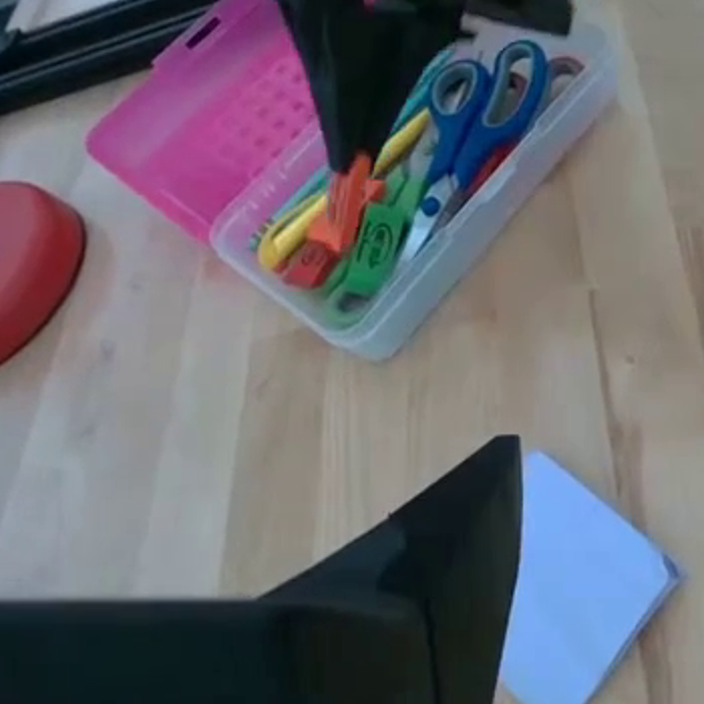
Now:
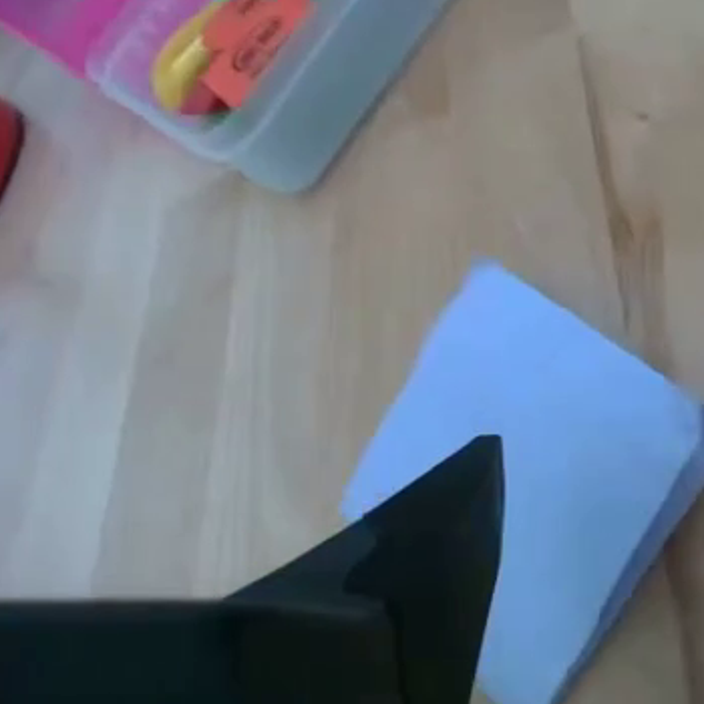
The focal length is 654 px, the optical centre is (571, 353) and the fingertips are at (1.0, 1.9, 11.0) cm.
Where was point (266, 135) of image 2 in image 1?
[376, 333]
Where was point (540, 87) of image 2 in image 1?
[563, 320]
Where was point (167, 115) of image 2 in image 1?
[271, 282]
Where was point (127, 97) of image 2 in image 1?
[232, 258]
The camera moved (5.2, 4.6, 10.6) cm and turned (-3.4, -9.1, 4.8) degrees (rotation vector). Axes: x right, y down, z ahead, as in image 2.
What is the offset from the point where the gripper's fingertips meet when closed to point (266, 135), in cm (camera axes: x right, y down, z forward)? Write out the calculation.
In image 1: (376, 333)
Lens distortion: small
Without the rotation = (376, 333) rotated by (3.4, 9.1, -4.8) degrees = (482, 307)
Disparity in x = 482 - 266 = 216 px
Pixels from centre = 482 - 571 = -89 px
Depth = (focal length · move right - pixels from centre · move ahead) / disparity = (654 · 5.2 - (-89) · 10.6) / 216 = (3400.8 - (-943.4)) / 216 = 4344.2 / 216 = 20.1 cm
Right of the camera ≈ -9.5 cm
Down from the camera ≈ -6.8 cm
Offset = (right, down, depth) - fingertips = (-9.5, -6.8, 20.1) - (1.0, 1.9, 11.0) = (-10.5, -8.7, 9.1) cm
Would closing now pinch that exact spot? no
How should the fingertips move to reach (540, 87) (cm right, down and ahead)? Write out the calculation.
In image 1: (563, 320)
Lens distortion: small
Without the rotation = (563, 320) rotated by (3.4, 9.1, -4.8) degrees = (663, 277)
Disparity in y = 277 - 87 = 190 px
Pixels from centre = 277 - 353 = -76 px
Depth = (focal length · move down - pixels from centre · move ahead) / disparity = (654 · 4.6 - (-76) · 10.6) / 190 = (3008.4 - (-805.6)) / 190 = 3814 / 190 = 20.1 cm
Right of the camera = (x - centre x) · depth / focal length = (540 - 571) · 20.1 / 654 = -1.0 cm
Down from the camera = (y - centre y) · depth / focal length = (87 - 353) · 20.1 / 654 = -8.2 cm
Offset = (right, down, depth) - fingertips = (-1.0, -8.2, 20.1) - (1.0, 1.9, 11.0) = (-2.0, -10.1, 9.1) cm
Would closing now pinch that exact spot? no
